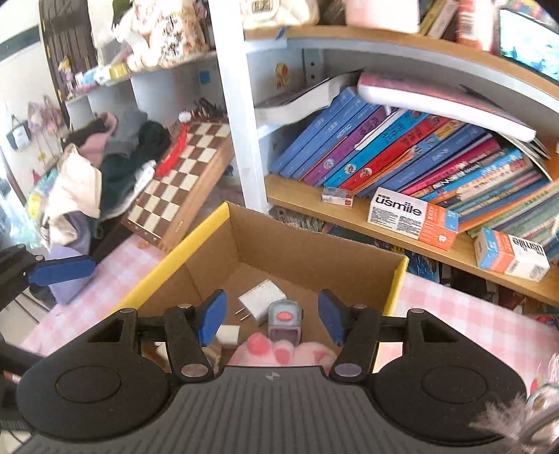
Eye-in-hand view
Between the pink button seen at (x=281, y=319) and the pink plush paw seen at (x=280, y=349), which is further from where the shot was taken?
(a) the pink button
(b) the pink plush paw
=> a
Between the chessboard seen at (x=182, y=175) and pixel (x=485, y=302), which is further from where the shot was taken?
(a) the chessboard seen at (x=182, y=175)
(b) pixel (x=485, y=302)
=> a
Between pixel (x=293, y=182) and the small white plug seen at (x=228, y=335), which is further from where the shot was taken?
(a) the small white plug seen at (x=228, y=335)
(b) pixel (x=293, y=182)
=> b
